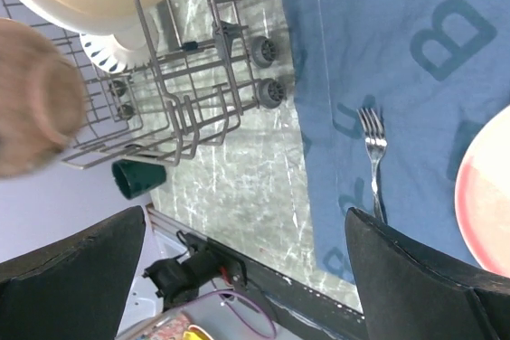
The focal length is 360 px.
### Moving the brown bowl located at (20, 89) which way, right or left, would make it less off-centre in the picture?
Right

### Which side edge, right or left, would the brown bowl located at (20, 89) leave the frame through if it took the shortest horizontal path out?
Left

